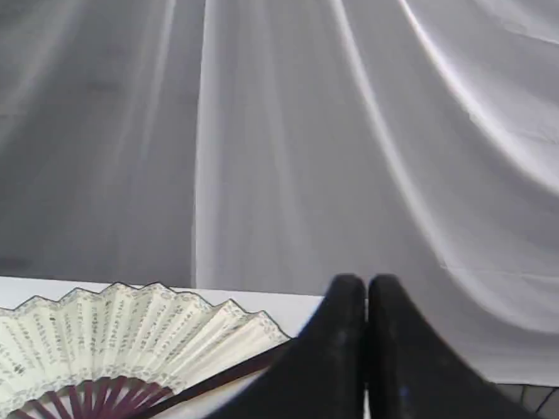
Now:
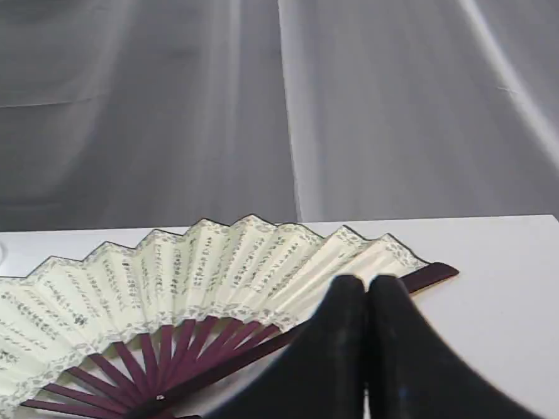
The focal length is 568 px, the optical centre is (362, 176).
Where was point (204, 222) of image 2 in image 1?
[118, 286]
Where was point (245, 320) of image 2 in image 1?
[147, 381]
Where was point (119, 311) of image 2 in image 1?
[50, 364]
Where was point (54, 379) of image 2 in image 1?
[3, 418]
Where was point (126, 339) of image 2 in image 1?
[56, 389]
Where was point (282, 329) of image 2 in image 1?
[174, 391]
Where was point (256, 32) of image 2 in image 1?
[176, 79]
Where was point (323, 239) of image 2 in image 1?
[213, 307]
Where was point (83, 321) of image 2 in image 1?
[21, 370]
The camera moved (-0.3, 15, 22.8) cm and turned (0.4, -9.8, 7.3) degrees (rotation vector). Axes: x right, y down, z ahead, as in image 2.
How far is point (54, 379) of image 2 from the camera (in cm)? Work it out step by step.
Same point in image 1: (3, 418)
Lens distortion: small
With the camera's turn undone = (3, 418) rotated by (-0.4, 9.8, -7.3) degrees = (156, 437)
Disparity in x = 156 - 54 = 102 px
Pixels from centre = 156 - 362 = -206 px
Depth = (focal length * move right - pixels from centre * move ahead) / disparity = (568 * (-0.3) - (-206) * 22.8) / 102 = (-170.4 - (-4696.8)) / 102 = 4526.4 / 102 = 44.4 cm
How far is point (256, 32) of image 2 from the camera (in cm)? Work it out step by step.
Same point in image 1: (176, 79)
Lens distortion: small
With the camera's turn undone = (176, 79) rotated by (-0.4, 9.8, -7.3) degrees = (269, 104)
Disparity in y = 104 - 32 = 72 px
Pixels from centre = 104 - 176 = -72 px
Depth = (focal length * move down - pixels from centre * move ahead) / disparity = (568 * 15 - (-72) * 22.8) / 72 = (8520 - (-1641.6)) / 72 = 10161.6 / 72 = 141.1 cm
